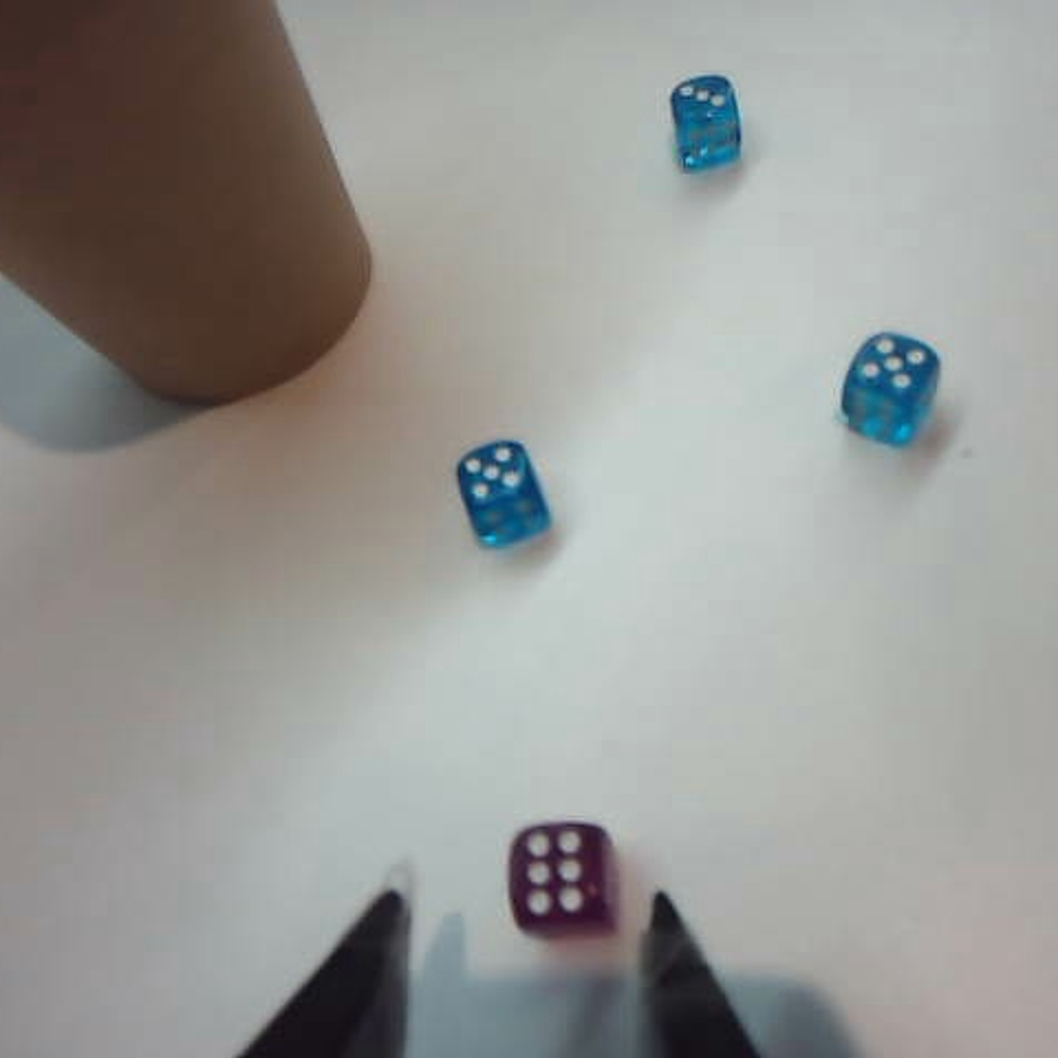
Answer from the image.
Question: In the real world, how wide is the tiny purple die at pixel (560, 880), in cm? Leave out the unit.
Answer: 1.3

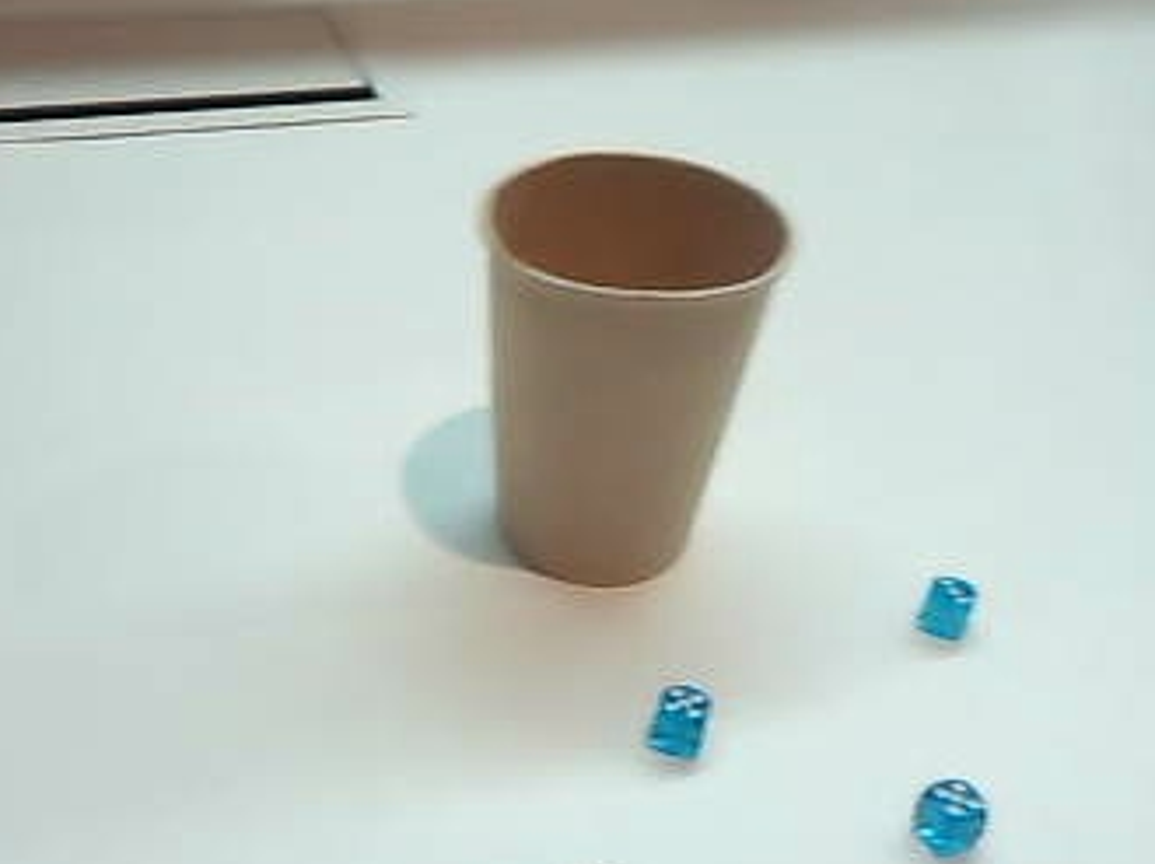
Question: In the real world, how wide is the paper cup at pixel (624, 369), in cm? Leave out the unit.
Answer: 6.1

